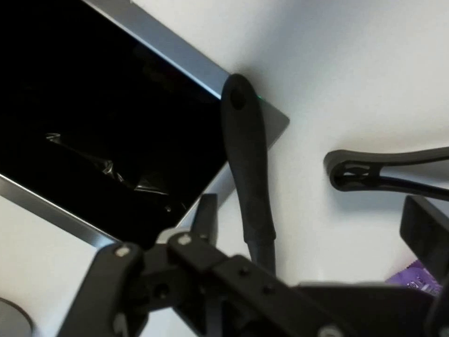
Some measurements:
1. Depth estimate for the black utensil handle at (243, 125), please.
22.9 cm
